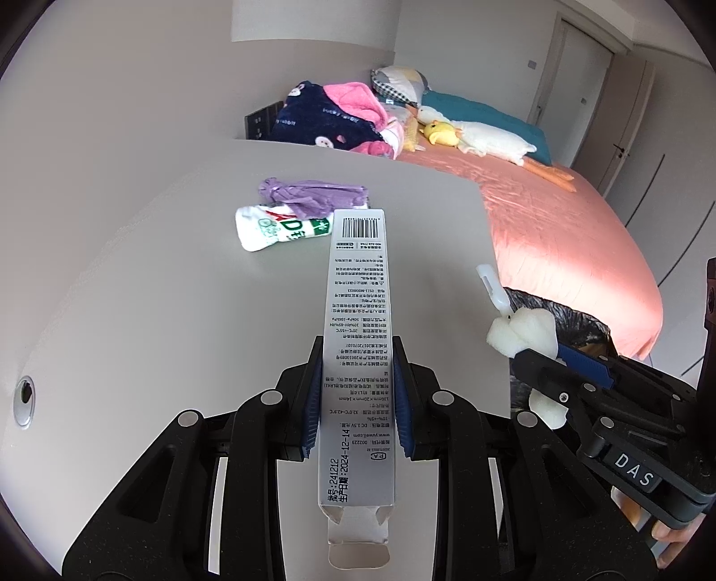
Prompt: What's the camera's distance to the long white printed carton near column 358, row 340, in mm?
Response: Roughly 107 mm.

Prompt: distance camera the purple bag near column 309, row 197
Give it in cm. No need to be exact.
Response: Roughly 26 cm.

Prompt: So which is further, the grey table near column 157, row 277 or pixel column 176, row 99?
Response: Pixel column 176, row 99.

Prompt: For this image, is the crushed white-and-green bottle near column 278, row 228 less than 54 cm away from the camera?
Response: Yes.

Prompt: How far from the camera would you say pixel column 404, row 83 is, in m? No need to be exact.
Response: Roughly 1.48 m.

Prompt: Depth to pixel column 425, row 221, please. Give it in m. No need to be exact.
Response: Roughly 0.34 m.

